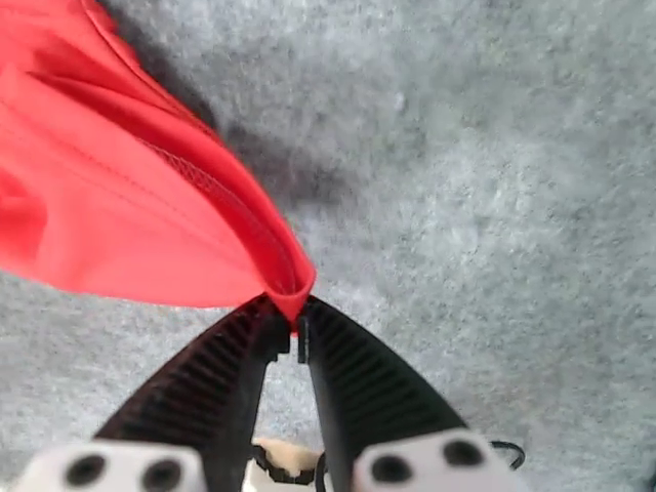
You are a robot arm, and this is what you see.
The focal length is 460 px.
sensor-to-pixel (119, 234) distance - 6.6 in
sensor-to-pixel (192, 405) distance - 3.6 in
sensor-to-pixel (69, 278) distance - 7.0 in
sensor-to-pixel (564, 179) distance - 6.1 in
